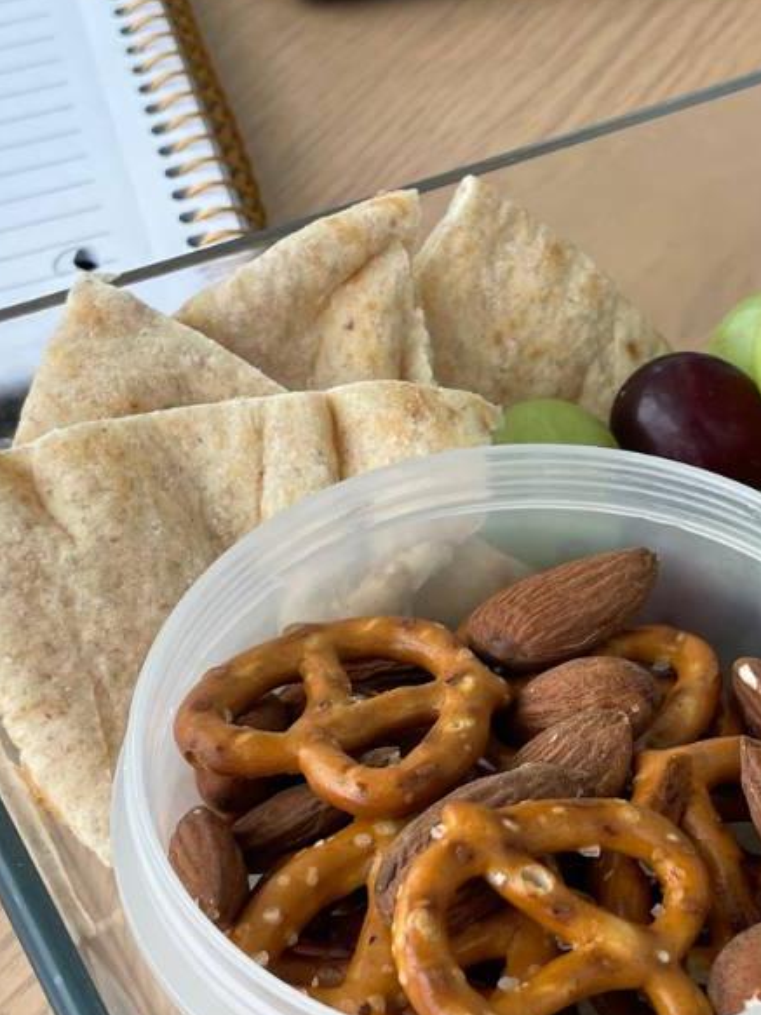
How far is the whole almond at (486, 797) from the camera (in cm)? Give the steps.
Endpoints: (369, 902), (567, 770)
True size: about 2.4 cm
Size in pixels = sqrt((567 - 369)^2 + (902 - 770)^2) = 238 px
Focal length: about 2670 px
Distance from the camera = focal length * true size / size in pixels = 2670 * 2.4 / 238 = 26.9 cm
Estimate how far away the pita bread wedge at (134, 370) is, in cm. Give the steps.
Endpoints: (15, 442), (285, 390)
True size: about 3.3 cm
Size in pixels = sqrt((285 - 15)^2 + (442 - 390)^2) = 275 px
Distance from the camera = focal length * true size / size in pixels = 2670 * 3.3 / 275 = 32.0 cm
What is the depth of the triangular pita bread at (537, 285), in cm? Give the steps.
Endpoints: (419, 247), (618, 392)
True size: about 3.2 cm
Size in pixels = sqrt((618 - 419)^2 + (392 - 247)^2) = 246 px
Distance from the camera = focal length * true size / size in pixels = 2670 * 3.2 / 246 = 34.7 cm
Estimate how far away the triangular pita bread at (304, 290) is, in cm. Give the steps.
Endpoints: (175, 316), (418, 315)
True size: about 3.0 cm
Size in pixels = sqrt((418 - 175)^2 + (316 - 315)^2) = 243 px
Distance from the camera = focal length * true size / size in pixels = 2670 * 3.0 / 243 = 33.0 cm
